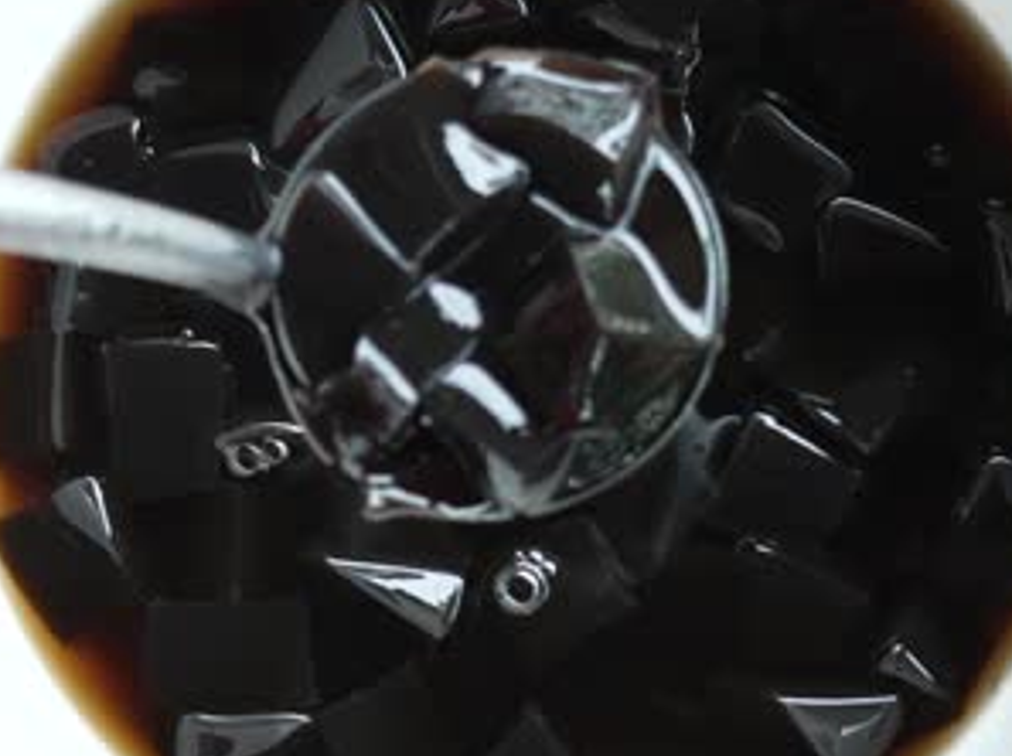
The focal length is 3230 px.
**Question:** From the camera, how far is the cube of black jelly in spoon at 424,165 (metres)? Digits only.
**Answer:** 0.395

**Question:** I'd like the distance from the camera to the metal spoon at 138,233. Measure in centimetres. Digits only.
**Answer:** 38.0

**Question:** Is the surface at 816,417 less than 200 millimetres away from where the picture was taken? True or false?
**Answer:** False

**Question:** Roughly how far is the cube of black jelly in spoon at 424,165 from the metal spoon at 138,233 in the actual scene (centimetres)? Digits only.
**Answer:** 3.9

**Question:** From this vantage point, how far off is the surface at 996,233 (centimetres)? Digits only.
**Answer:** 42.3

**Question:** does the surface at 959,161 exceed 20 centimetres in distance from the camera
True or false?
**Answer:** True

